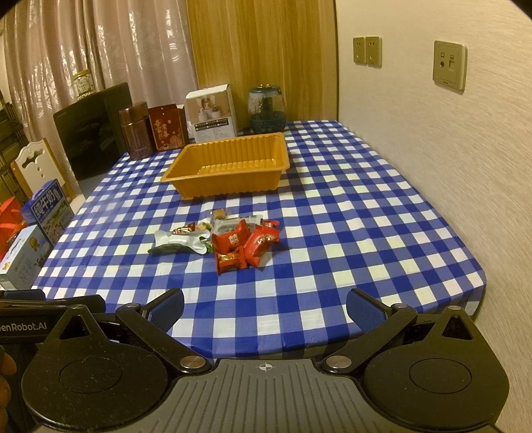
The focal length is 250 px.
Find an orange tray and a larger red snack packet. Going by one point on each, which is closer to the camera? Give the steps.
Orange tray: pixel (253, 172), depth ≈ 47.7 cm
Larger red snack packet: pixel (263, 236), depth ≈ 37.0 cm
Comparison: 37.0 < 47.7
Answer: larger red snack packet
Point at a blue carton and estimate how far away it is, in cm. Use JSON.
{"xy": [60, 215], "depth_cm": 84.0}
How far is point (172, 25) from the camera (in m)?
1.142
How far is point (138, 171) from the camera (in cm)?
70.5
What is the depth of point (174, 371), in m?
0.055
